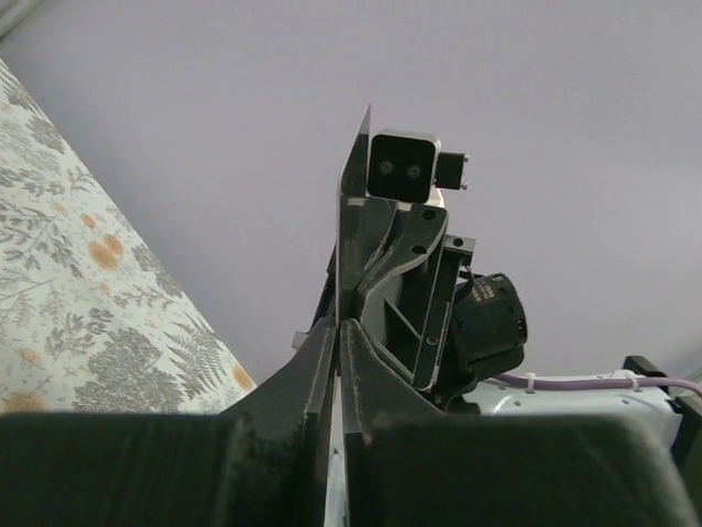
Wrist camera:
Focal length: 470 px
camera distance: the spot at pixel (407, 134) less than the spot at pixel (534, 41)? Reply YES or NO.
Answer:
YES
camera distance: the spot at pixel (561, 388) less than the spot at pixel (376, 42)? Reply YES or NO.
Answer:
YES
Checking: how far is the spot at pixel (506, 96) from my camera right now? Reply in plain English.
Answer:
Around 66.8 cm.
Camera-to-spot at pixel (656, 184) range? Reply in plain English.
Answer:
It's 68.1 cm away.
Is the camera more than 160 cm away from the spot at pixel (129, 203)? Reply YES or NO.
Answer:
NO
